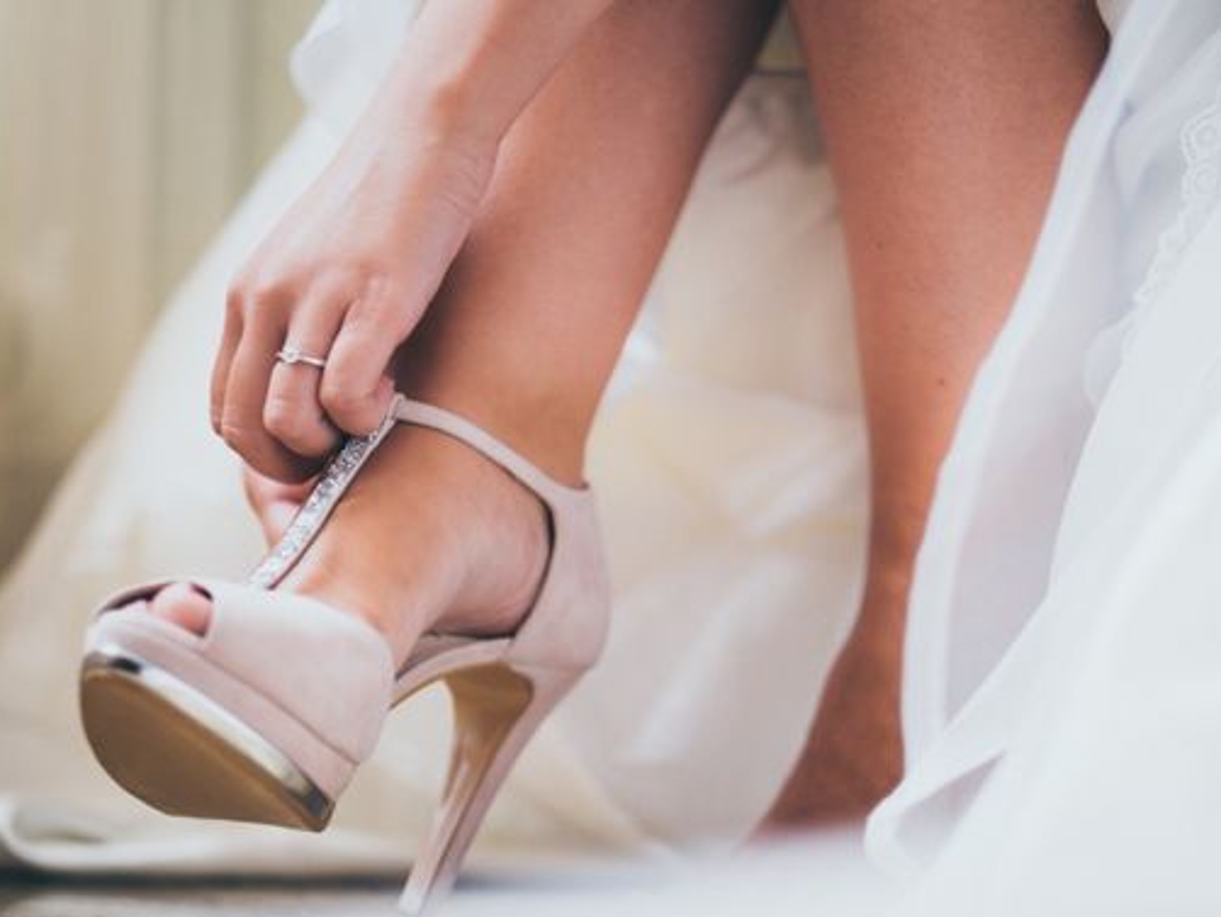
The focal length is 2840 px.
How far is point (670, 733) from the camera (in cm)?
133.3
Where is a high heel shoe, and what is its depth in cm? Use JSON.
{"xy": [339, 677], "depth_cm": 97.8}
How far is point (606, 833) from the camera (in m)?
1.34
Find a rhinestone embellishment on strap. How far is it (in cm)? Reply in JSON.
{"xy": [319, 504], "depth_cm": 103.8}
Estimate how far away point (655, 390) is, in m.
1.33
